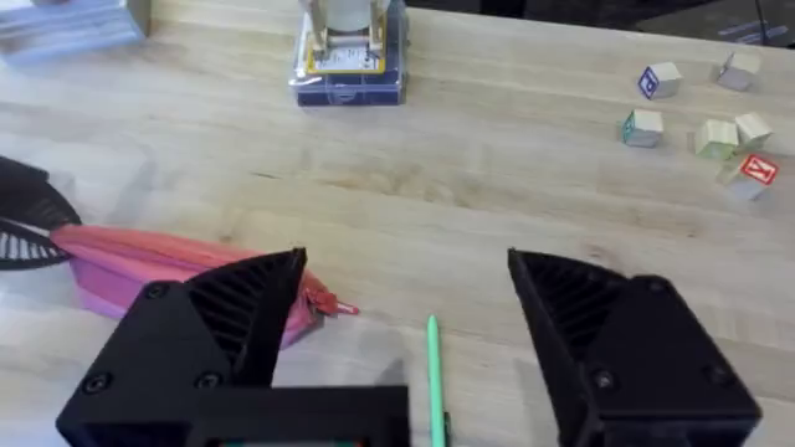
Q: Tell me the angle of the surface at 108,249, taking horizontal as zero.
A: 17 deg
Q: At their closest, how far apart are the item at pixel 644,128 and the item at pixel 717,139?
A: 4.5 centimetres
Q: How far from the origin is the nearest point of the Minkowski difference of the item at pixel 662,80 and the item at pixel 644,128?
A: 5.1 centimetres
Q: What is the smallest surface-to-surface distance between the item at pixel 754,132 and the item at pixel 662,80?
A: 7.2 centimetres
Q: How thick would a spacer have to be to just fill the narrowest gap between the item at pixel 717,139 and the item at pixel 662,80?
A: 6.3 centimetres
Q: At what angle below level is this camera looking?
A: 62 deg
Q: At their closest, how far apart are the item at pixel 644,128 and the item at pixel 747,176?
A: 7.3 centimetres
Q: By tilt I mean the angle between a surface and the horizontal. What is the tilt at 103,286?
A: 62 deg
